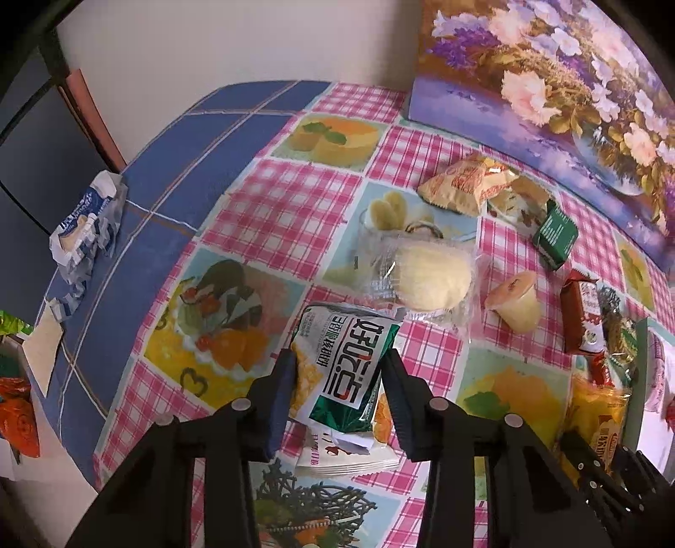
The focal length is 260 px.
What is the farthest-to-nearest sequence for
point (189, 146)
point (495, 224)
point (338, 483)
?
point (189, 146), point (495, 224), point (338, 483)

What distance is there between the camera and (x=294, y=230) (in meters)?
0.22

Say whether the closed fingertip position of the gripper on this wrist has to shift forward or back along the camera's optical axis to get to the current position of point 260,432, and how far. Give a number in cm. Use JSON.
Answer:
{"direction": "back", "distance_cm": 6.4}

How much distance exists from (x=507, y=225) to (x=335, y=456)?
0.825 feet

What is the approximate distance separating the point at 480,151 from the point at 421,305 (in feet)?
0.83

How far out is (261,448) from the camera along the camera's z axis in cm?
6.1

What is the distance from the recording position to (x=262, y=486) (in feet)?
0.45

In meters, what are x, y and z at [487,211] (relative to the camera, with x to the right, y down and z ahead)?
(0.152, -0.079, 0.221)

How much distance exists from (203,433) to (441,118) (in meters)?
0.39

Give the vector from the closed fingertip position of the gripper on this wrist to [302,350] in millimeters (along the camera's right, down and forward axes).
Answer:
(-16, -6, -12)

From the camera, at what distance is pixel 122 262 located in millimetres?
223

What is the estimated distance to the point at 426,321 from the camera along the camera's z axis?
18.1cm

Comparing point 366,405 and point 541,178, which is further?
point 541,178

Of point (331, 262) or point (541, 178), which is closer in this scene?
point (331, 262)

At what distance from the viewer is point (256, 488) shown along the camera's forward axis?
0.14m

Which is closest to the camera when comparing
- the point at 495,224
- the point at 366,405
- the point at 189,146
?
the point at 366,405

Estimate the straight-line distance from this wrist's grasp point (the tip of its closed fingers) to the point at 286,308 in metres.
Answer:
0.07

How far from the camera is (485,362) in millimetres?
165

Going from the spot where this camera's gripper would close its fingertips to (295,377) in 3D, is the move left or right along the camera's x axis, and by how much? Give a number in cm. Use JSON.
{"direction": "left", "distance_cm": 1.9}

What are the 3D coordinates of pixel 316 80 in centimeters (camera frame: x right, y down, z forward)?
(-3.8, -39.6, 37.0)

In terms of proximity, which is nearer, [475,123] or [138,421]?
[138,421]

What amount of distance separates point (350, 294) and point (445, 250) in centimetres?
7.6

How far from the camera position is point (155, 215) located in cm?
24.8

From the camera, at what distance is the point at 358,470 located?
0.13 metres

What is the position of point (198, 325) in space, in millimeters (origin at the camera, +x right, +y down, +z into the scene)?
(-112, 29, 189)

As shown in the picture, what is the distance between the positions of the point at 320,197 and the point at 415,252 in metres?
0.12

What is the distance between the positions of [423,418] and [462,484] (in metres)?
0.03
